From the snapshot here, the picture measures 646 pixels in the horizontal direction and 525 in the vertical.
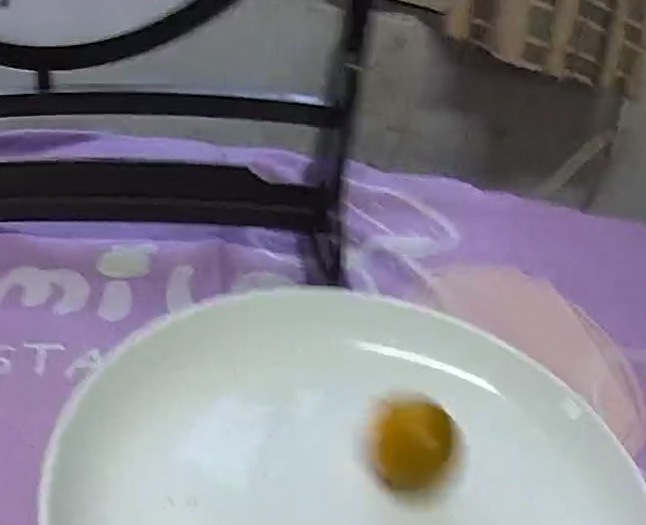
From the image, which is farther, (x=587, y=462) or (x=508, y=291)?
(x=508, y=291)

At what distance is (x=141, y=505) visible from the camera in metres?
0.212

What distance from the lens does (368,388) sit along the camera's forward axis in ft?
0.977

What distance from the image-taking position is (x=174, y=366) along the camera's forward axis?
0.868 feet

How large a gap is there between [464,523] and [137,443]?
0.144 m

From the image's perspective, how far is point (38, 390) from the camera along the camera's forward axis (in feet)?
0.836

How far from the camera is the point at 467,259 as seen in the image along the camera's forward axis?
0.429 meters

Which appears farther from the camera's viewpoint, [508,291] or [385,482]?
[508,291]

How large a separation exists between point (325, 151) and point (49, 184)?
16.7 cm

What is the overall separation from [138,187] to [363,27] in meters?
0.163

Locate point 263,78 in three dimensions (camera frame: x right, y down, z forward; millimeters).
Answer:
(-87, -303, 969)

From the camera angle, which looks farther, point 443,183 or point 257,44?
point 257,44

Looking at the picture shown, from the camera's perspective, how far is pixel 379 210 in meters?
0.474

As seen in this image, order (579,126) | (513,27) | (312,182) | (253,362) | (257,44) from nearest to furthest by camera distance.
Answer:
(253,362), (312,182), (513,27), (257,44), (579,126)

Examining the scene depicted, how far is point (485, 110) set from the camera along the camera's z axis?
104.1 centimetres

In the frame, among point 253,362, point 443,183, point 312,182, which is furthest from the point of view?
point 443,183

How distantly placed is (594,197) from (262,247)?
942 millimetres

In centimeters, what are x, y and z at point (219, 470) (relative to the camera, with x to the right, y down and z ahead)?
(-4.2, 8.5, 23.9)

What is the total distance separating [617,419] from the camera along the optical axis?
12.46 inches

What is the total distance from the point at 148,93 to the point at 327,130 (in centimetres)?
10.3

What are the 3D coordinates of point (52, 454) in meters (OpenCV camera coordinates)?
(-0.095, 0.065, 0.192)

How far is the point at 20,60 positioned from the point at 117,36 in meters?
0.065

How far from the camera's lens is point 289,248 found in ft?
1.326
